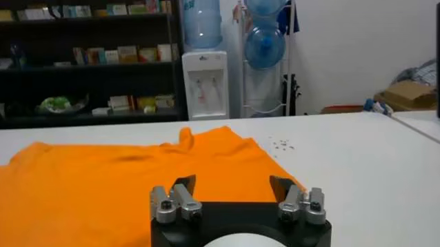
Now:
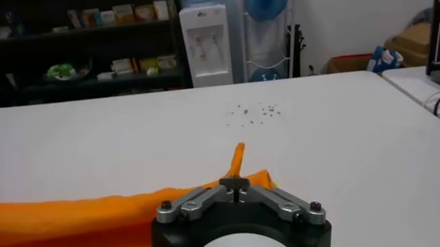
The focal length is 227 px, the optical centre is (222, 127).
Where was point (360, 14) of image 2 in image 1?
[350, 69]
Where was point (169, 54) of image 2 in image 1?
[167, 94]
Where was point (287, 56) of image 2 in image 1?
[284, 102]
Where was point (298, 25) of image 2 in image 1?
[293, 75]
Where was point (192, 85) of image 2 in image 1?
hidden
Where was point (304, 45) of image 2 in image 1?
[299, 93]
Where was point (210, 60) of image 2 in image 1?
[209, 102]
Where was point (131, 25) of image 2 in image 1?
[133, 64]
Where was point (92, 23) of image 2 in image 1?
[95, 61]
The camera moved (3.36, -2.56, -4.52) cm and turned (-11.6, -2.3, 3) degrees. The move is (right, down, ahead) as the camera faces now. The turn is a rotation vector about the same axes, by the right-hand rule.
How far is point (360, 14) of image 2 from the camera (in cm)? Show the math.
In image 1: (350, 69)
Lens distortion: small
With the camera's turn undone = (350, 69) rotated by (11.6, 2.3, -3) degrees = (369, 7)
Parallax in x = 369 - 360 = 9 px, too small to triangulate
Depth by eye ≈ 172.7 cm
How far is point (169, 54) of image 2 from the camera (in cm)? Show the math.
In image 1: (167, 94)
Lens distortion: small
With the camera's turn undone = (167, 94) rotated by (11.6, 2.3, -3) degrees = (171, 48)
Parallax in y = 48 - 54 = -6 px, too small to triangulate
Depth by eye ≈ 183.7 cm
